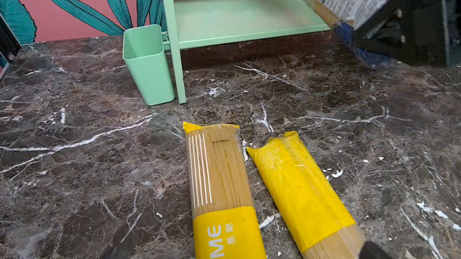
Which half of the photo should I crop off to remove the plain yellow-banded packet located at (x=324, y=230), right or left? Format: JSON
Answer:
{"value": "right"}
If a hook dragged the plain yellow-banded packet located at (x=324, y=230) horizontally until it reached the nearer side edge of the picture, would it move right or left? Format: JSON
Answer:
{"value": "right"}
